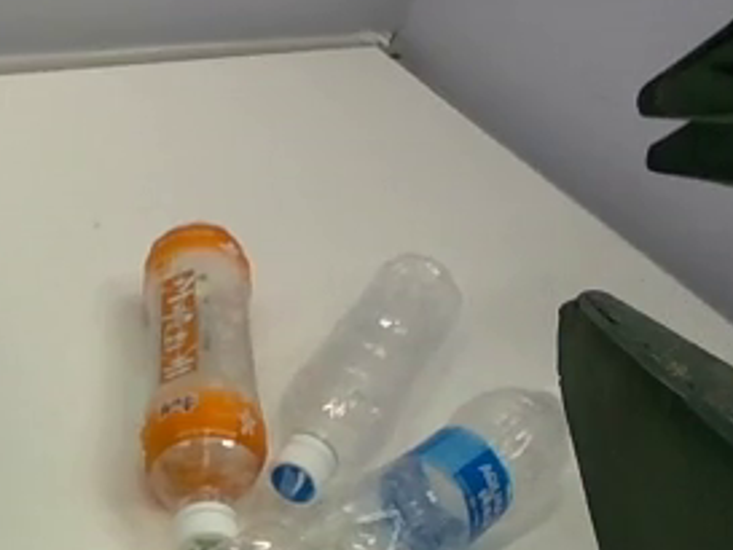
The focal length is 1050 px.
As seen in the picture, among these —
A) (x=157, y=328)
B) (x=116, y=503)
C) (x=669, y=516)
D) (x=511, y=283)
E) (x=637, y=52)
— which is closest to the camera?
(x=669, y=516)

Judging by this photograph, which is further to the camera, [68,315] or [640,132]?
[640,132]

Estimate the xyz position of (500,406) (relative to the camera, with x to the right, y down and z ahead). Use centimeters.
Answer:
(7.6, 7.4, 61.2)

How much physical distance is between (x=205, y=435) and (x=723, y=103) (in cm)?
28.1

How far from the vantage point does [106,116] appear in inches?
31.84

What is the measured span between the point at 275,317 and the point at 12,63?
0.34m

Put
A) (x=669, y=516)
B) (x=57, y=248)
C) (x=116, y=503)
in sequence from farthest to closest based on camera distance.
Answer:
(x=57, y=248)
(x=116, y=503)
(x=669, y=516)

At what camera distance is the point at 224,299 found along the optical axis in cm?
58.9

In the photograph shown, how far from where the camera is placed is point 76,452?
1.787ft

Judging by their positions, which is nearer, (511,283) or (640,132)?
(511,283)

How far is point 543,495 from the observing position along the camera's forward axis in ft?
2.03

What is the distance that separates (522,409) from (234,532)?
0.19 m

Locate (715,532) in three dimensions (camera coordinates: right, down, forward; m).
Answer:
(0.031, 0.022, 0.096)

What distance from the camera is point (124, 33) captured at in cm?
92.2

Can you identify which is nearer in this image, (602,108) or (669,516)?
(669,516)

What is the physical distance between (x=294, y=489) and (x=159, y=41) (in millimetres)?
545

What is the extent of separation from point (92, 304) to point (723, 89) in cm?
38.2

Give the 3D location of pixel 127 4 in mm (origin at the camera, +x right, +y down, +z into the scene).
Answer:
(-211, -240, 902)

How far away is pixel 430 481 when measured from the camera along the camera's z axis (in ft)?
1.79

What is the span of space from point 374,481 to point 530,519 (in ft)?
0.32

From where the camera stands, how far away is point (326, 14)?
3.545 feet

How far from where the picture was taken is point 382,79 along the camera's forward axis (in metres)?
1.04

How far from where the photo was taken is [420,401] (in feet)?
2.20
